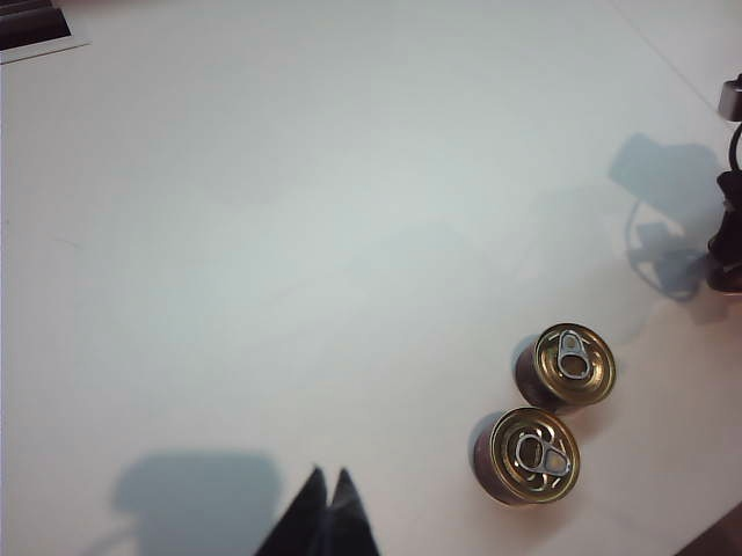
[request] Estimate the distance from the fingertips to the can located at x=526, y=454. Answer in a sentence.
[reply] The separation between the fingertips and the can located at x=526, y=454 measures 0.239 m.
